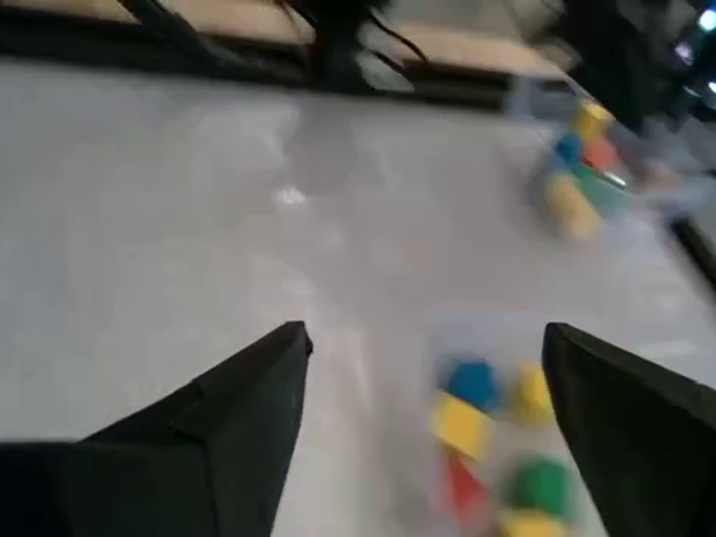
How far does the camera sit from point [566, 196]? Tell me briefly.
Looking through the camera, point [566, 196] is about 18.6 in away.
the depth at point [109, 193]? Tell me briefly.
Point [109, 193] appears at a camera distance of 15.7 in.
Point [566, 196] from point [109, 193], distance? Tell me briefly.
The estimated distance from point [109, 193] to point [566, 196] is 16.3 in.
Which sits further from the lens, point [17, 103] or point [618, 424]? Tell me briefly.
Checking point [618, 424] against point [17, 103], the farther from the camera turns out to be point [17, 103].
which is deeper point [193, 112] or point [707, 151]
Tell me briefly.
Out of point [193, 112] and point [707, 151], the one further from the camera is point [707, 151].
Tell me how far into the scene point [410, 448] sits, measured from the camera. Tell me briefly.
The z-distance from the camera to point [410, 448] is 12.4 in.
